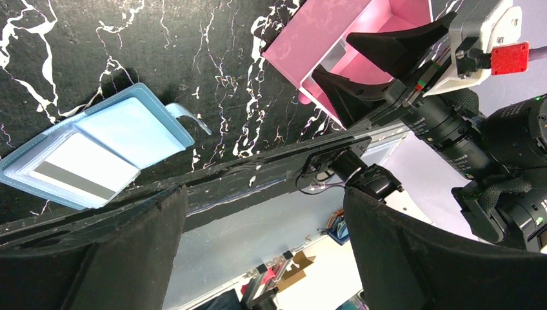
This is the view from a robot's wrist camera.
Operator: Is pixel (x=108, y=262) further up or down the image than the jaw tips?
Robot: In the image, pixel (x=108, y=262) appears further down.
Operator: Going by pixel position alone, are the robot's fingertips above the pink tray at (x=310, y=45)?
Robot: No.
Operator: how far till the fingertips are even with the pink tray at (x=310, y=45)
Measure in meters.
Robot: 0.190 meters forward.
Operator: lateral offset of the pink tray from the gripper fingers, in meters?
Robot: Something like 0.046 meters right.
